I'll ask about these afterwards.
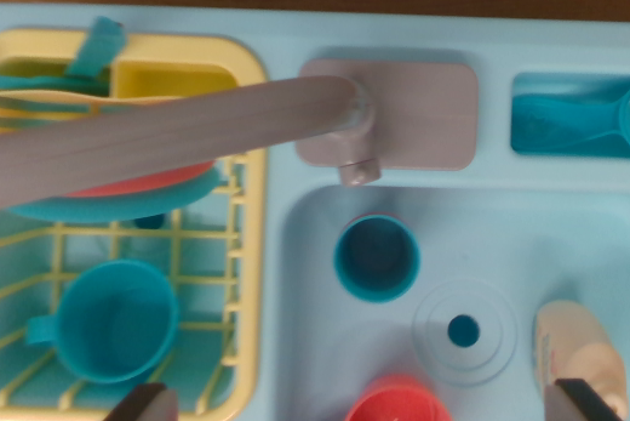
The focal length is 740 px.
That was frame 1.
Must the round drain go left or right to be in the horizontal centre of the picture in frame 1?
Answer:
left
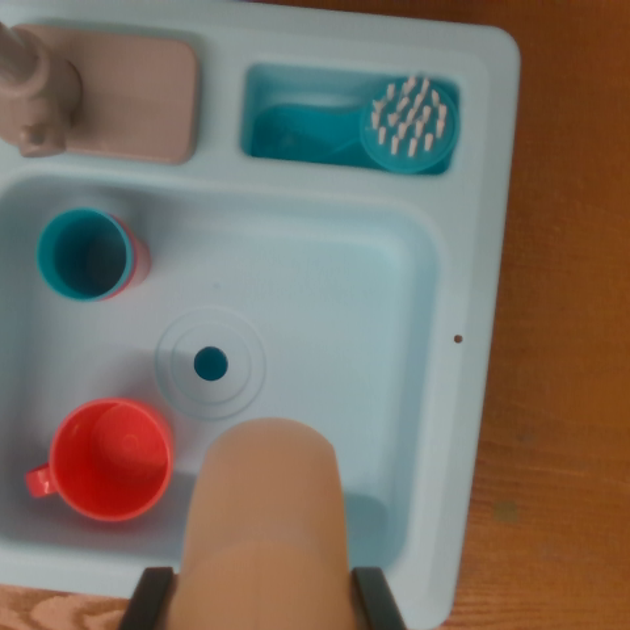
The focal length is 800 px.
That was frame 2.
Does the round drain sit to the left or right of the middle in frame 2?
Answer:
left
